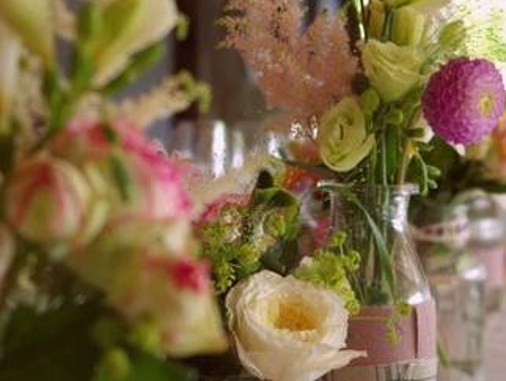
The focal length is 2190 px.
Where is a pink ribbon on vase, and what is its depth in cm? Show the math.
Location: (406, 329)
Edge pixels: (348, 340), (436, 329)
Size in the image = sqrt((436 - 348)^2 + (340 - 329)^2) = 89 px
Actual size: about 6.1 cm
Distance from the camera = focal length * actual size / size in the image = 2190 * 6.1 / 89 = 150.1 cm
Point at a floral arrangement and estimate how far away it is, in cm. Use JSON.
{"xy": [368, 44], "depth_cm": 148.6}
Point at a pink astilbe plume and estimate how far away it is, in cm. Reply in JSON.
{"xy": [285, 40], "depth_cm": 151.7}
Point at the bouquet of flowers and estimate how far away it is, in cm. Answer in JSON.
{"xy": [483, 167], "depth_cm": 211.1}
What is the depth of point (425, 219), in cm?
201.8
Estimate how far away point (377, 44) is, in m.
1.484
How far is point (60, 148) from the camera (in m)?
1.114
